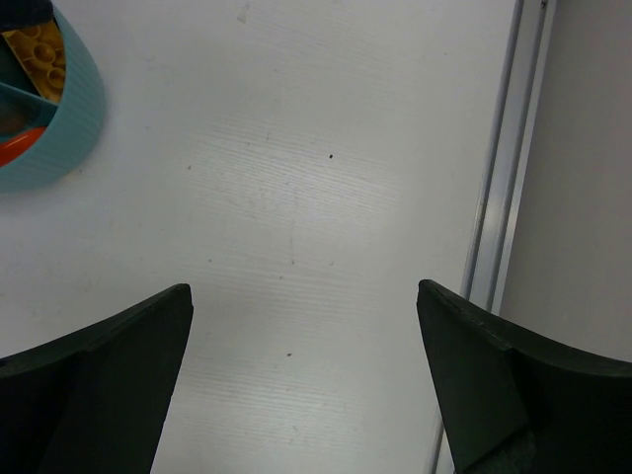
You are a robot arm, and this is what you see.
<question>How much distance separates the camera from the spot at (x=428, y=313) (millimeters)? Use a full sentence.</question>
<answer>Along the camera's viewing axis, the spot at (x=428, y=313) is 134 millimeters out.</answer>
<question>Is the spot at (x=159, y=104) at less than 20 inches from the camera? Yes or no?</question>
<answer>Yes.</answer>
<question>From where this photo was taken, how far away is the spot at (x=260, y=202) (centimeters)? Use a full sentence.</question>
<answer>The z-distance from the camera to the spot at (x=260, y=202) is 35.5 centimeters.</answer>
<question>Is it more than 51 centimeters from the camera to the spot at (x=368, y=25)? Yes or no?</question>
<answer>No.</answer>
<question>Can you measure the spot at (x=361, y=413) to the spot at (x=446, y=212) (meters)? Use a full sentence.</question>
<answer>The direct distance between the spot at (x=361, y=413) and the spot at (x=446, y=212) works out to 0.216 meters.</answer>
